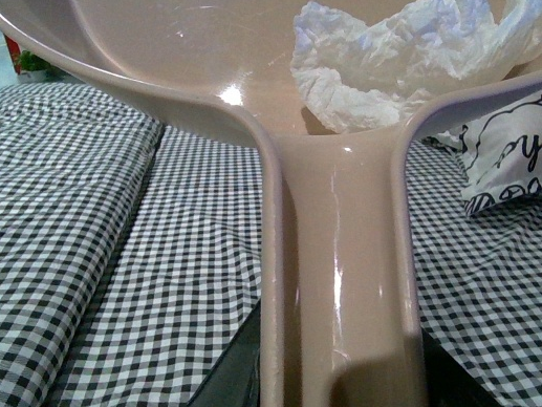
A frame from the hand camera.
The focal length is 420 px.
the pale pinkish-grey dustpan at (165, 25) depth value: 17.6 cm.
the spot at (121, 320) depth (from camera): 55.0 cm.
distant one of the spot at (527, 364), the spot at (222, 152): The spot at (222, 152).
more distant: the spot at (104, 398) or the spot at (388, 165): The spot at (104, 398).
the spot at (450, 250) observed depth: 67.8 cm.
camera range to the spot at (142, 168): 90.6 cm.
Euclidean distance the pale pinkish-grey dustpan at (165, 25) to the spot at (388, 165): 12.9 cm.
